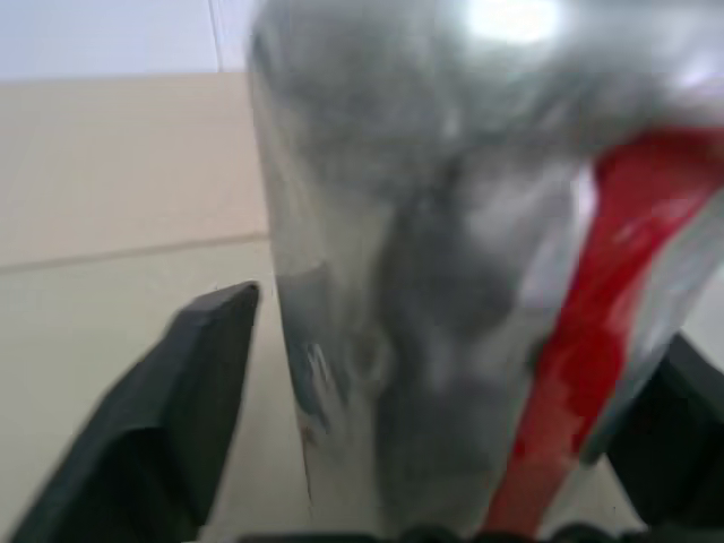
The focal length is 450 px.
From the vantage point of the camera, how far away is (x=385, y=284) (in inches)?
2.81

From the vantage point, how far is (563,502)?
0.257 ft

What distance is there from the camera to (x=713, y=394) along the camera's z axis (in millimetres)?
64

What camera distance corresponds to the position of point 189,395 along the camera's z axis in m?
0.064

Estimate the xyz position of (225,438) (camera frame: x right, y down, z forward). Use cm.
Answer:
(-2.3, 2.8, 7.6)

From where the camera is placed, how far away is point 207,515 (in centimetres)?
6.9

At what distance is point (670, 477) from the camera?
0.219 feet

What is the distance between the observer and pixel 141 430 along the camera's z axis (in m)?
0.059

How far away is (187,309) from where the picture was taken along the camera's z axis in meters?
0.078

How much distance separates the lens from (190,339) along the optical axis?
0.070 m
